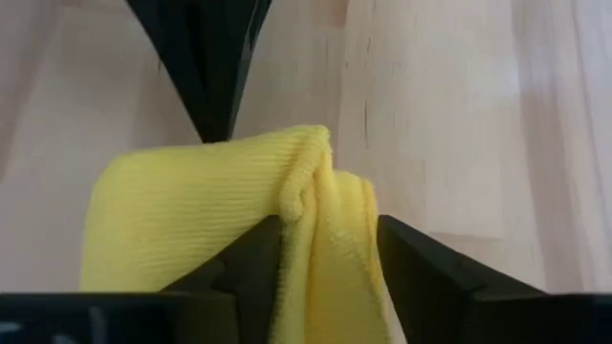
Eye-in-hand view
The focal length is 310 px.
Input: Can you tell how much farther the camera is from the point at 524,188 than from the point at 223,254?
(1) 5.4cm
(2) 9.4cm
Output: (2)
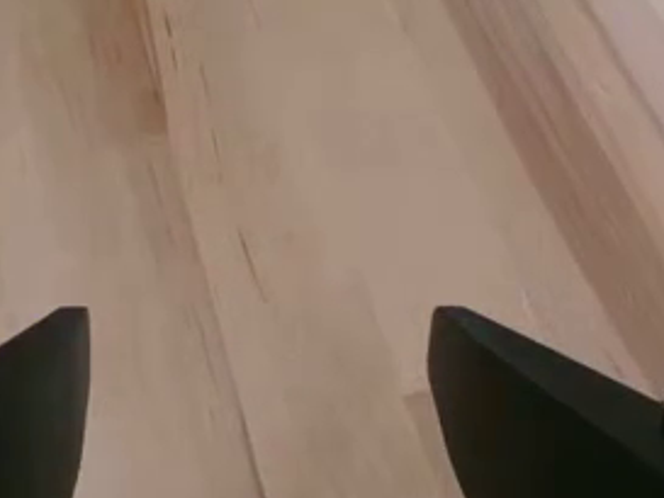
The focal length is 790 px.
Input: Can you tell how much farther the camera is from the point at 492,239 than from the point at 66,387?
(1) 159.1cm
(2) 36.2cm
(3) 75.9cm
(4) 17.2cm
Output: (4)
